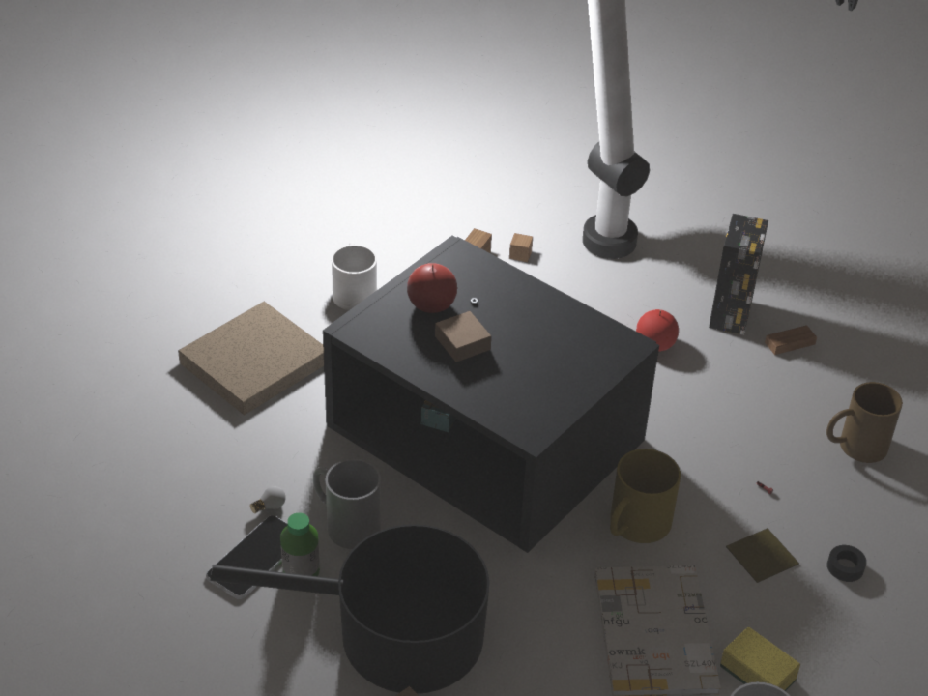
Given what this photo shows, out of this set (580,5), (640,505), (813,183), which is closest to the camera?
(640,505)

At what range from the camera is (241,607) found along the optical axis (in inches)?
85.78

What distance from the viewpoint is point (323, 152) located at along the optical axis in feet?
9.795

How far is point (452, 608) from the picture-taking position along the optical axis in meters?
2.184

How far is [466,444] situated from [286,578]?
1.466 feet

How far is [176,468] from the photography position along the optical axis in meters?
2.369

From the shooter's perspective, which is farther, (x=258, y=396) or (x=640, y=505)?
(x=258, y=396)

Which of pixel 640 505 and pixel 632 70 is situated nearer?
pixel 640 505

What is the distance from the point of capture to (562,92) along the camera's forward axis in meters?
3.165

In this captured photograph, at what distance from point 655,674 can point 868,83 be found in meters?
1.599

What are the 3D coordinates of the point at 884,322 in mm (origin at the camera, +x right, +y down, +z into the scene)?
(717, -44, 2671)

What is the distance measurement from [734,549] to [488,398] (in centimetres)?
42.6

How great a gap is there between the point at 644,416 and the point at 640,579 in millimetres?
285

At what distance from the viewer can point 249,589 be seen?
7.197ft

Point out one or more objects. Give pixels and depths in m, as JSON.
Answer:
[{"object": "mug", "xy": [640, 507], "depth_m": 2.240}, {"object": "pot", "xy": [400, 604], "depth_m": 2.186}]

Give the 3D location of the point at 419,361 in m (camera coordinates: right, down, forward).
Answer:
(-0.065, 0.019, 2.269)

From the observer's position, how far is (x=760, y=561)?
226.7cm

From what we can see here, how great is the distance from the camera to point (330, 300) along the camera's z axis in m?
2.668
